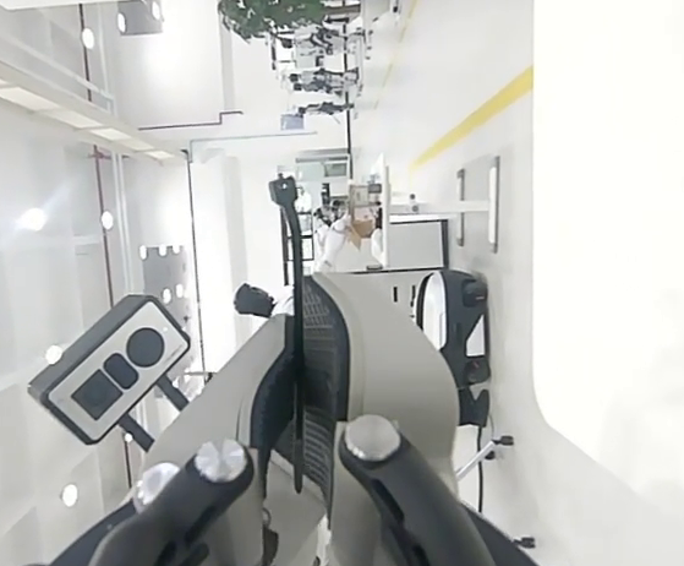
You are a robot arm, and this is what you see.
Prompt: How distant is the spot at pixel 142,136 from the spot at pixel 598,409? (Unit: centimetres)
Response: Approx. 727.8 centimetres.

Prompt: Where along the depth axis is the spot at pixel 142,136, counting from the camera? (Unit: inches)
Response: Approx. 271.0 inches.

